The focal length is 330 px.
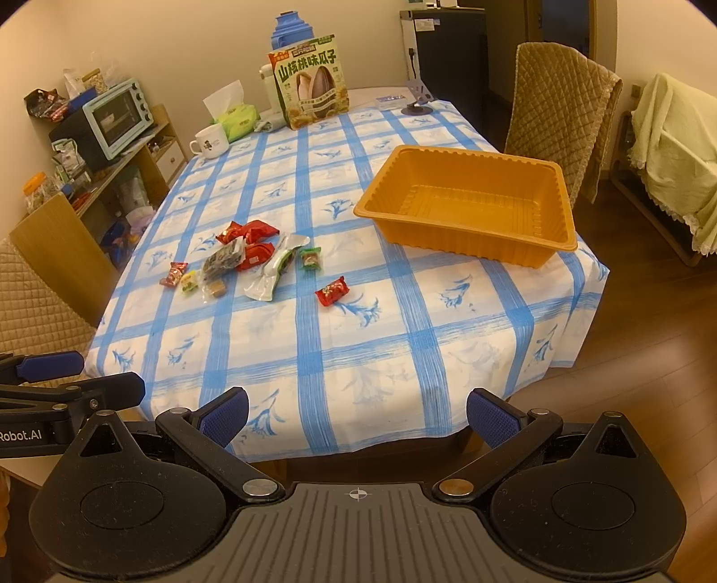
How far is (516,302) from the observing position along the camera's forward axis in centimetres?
36.2

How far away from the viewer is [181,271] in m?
0.502

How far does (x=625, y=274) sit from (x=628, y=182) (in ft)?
3.087

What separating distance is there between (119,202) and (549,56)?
189.7 centimetres

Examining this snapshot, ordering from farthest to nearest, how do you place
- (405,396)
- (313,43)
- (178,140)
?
1. (178,140)
2. (313,43)
3. (405,396)

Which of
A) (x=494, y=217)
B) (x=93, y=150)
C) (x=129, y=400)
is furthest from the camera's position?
(x=93, y=150)

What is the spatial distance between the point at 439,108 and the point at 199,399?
904 millimetres

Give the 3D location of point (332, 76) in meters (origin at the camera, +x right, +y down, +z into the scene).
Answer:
(-0.067, -0.649, 0.767)

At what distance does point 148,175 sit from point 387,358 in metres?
1.511

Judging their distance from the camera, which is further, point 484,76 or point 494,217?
point 484,76

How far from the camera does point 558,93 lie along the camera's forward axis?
729 millimetres

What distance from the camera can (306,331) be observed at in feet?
1.272

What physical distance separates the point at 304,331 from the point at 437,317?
152 millimetres

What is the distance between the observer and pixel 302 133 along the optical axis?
0.811 metres

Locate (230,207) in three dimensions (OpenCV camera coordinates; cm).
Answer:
(-25.1, -20.4, 61.4)

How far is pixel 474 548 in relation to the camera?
0.133 ft

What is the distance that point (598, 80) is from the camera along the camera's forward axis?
554 millimetres

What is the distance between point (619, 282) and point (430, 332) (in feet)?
4.747

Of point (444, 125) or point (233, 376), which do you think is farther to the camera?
point (444, 125)

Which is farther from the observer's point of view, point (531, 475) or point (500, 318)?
point (500, 318)

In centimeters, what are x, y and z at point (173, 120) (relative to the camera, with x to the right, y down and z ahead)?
(-95.5, -98.7, 135.8)

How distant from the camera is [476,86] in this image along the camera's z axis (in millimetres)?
1080

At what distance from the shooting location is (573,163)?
0.786m
